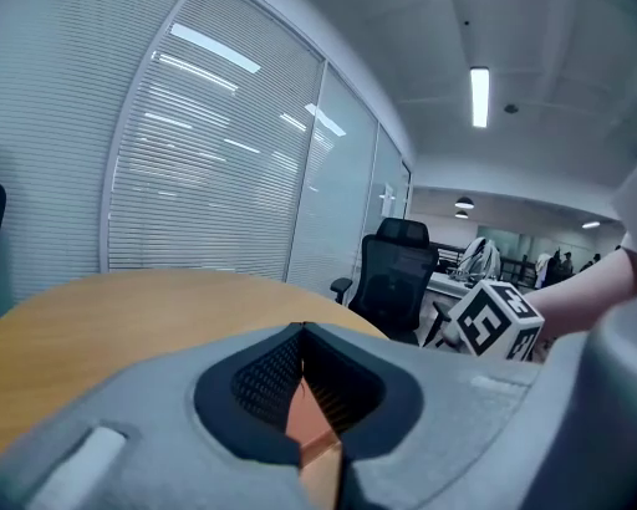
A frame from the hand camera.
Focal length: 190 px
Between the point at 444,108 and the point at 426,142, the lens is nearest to the point at 444,108.
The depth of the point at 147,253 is 0.68 m.
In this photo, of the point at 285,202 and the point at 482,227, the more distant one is the point at 482,227.
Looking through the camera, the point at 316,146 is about 1.30 m away.
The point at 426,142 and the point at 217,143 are 4.55 m apart.
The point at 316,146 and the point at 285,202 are 0.53 m apart.
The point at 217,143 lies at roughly 0.78 m from the camera.
